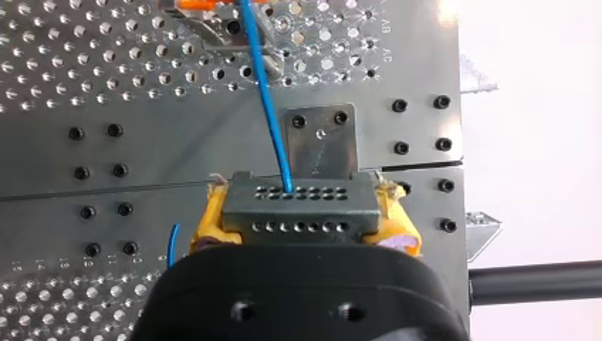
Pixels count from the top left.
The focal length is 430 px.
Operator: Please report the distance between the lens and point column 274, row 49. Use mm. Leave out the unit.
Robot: 324
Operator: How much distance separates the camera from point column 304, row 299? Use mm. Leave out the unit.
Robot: 77
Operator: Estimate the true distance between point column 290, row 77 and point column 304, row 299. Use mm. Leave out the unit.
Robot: 277
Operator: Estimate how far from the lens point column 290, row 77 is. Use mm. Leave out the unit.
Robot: 334
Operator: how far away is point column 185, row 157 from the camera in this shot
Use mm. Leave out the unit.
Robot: 349
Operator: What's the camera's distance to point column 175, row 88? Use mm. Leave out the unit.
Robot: 344
